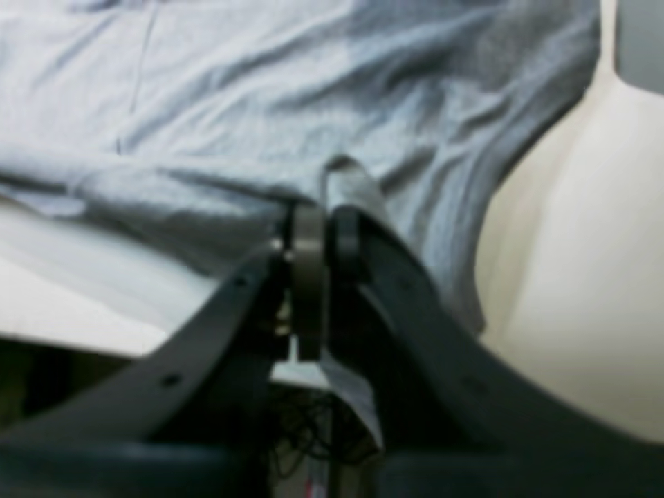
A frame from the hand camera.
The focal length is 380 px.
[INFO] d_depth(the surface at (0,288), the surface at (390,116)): 9.4 centimeters.
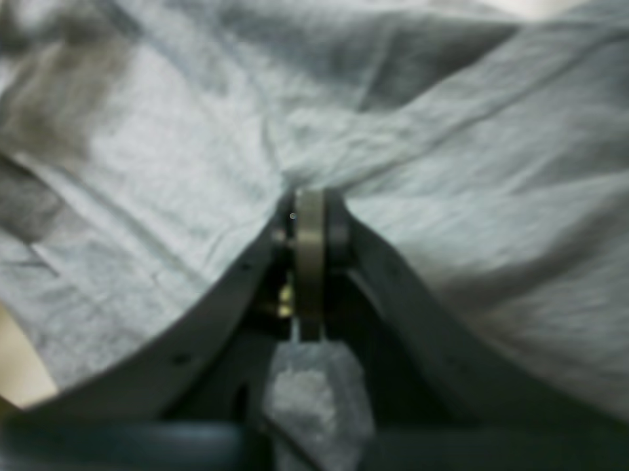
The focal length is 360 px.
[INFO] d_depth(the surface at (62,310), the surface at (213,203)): 3.1 centimeters.
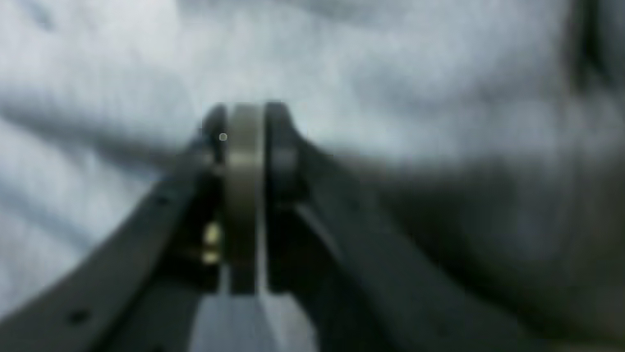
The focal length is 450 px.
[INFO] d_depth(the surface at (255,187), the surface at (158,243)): 2.1 centimeters.
